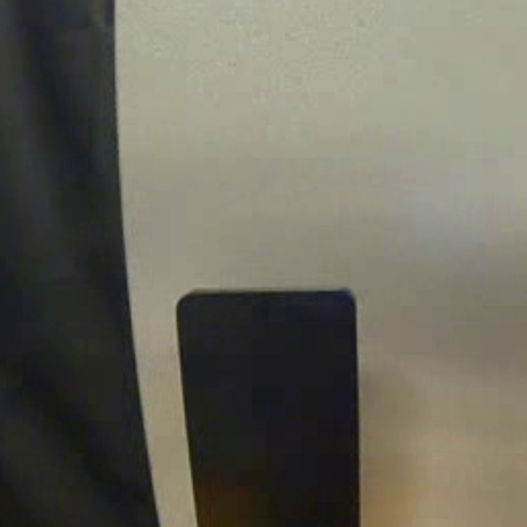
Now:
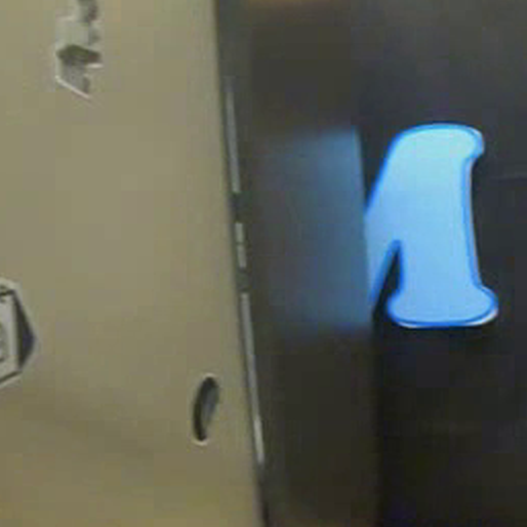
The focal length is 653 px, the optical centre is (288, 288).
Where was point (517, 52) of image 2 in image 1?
out of view
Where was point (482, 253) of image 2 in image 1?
out of view
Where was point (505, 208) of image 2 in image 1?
out of view
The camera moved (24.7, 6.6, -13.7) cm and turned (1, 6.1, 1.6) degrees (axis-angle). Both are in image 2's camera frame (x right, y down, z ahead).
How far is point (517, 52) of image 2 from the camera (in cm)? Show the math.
Match in image 1: out of view, so can't triangulate
Estimated depth ≈ 80.7 cm
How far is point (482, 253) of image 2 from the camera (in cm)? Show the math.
Match in image 1: out of view, so can't triangulate
Estimated depth ≈ 82.6 cm
